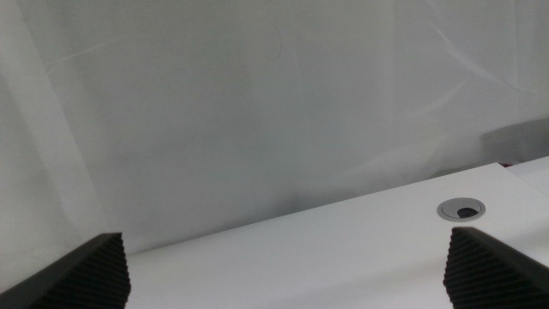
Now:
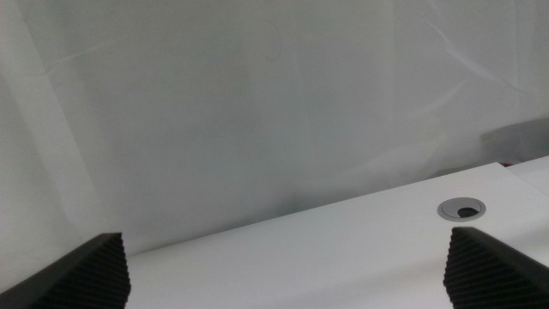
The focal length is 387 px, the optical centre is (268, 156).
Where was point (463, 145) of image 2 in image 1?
[463, 145]
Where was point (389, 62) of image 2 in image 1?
[390, 62]
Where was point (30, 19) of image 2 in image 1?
[30, 18]
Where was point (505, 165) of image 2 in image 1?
[505, 165]
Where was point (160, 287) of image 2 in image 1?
[160, 287]
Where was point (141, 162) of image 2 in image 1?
[141, 162]
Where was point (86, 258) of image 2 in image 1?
on the gripper
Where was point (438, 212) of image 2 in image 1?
[438, 212]
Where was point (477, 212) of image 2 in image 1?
[477, 212]
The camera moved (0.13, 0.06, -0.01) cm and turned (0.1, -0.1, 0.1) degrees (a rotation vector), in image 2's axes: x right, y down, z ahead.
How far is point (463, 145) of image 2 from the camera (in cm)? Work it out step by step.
In image 1: (463, 145)
Lens distortion: small
Corrected for the turn = (463, 145) rotated by (-0.1, 0.1, -0.1) degrees = (464, 145)
Parallax in x = 464 − 463 = 1 px, too small to triangulate
Depth by eye ≈ 64.2 cm
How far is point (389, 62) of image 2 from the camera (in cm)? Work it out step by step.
In image 1: (390, 62)
Lens distortion: small
Corrected for the turn = (390, 62) rotated by (-0.1, 0.1, -0.1) degrees = (391, 62)
Parallax in x = 391 − 389 = 2 px, too small to triangulate
Depth by eye ≈ 58.1 cm
